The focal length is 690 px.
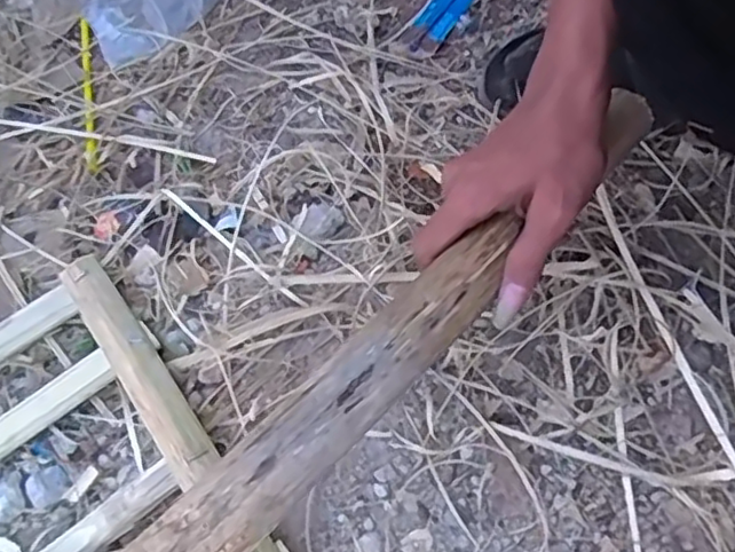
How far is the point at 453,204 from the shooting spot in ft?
1.295

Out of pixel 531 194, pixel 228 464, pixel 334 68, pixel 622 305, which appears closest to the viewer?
pixel 228 464

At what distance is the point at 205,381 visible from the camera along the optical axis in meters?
0.457

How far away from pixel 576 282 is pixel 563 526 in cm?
15.9

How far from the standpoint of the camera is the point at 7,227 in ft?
1.720

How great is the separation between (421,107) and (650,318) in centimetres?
24.6

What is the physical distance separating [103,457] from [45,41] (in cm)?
40.6

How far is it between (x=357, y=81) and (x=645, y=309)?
0.954 ft

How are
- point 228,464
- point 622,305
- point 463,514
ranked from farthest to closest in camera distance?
point 622,305
point 463,514
point 228,464

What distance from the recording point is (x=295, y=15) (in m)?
0.641

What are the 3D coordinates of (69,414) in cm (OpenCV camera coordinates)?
(-19.4, 8.9, 44.7)

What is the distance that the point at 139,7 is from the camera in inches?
24.62

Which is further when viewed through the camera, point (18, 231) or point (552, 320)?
point (18, 231)

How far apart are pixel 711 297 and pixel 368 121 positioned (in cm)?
28.2

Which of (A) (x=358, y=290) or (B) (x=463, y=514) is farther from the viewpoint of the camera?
(A) (x=358, y=290)

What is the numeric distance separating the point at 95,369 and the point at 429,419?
0.219 m

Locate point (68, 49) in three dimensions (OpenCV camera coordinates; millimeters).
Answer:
(-282, -213, 622)

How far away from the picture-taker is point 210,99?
59.1 centimetres

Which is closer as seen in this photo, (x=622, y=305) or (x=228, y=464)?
(x=228, y=464)

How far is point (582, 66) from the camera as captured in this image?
15.18 inches

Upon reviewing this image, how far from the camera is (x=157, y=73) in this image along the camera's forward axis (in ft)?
1.976

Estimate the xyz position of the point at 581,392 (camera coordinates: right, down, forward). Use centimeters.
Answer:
(13.6, 7.3, 45.8)

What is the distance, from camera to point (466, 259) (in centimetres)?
39.1
